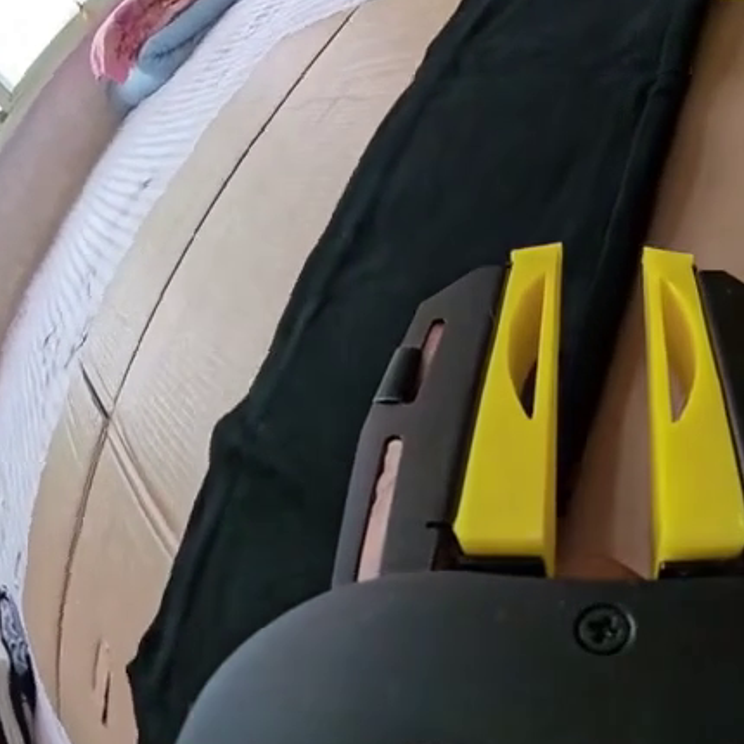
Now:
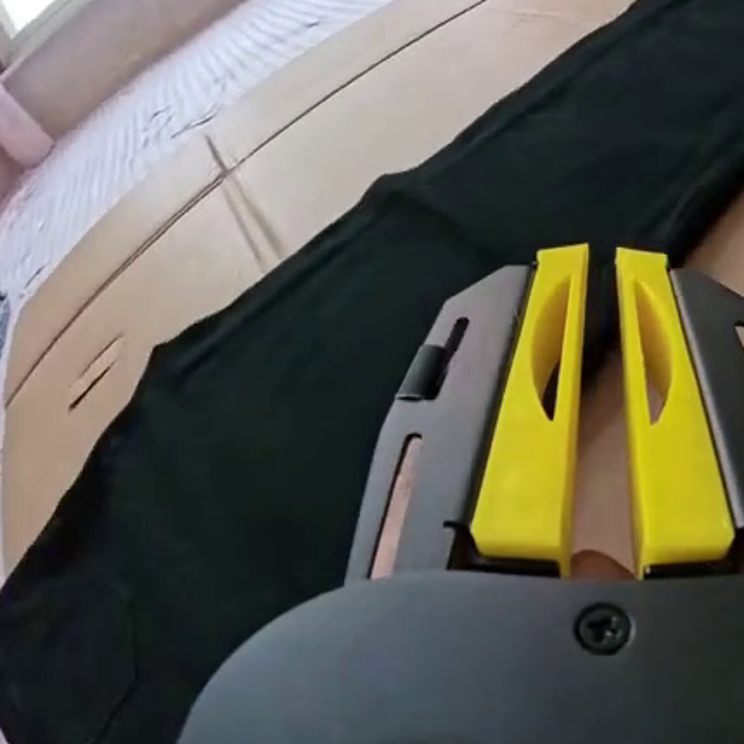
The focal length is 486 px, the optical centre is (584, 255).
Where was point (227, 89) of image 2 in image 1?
[94, 290]
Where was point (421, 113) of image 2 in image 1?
[243, 301]
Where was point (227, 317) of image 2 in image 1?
[166, 621]
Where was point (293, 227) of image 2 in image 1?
[175, 497]
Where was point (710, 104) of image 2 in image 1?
[549, 185]
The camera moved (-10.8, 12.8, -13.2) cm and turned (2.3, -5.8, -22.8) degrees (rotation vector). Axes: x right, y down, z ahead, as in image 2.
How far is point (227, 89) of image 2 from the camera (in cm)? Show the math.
In image 1: (94, 290)
Lens distortion: too large to triangulate
Estimated depth: about 118.1 cm
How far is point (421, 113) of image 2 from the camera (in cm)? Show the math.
In image 1: (243, 301)
Lens distortion: too large to triangulate
Estimated depth: about 65.7 cm
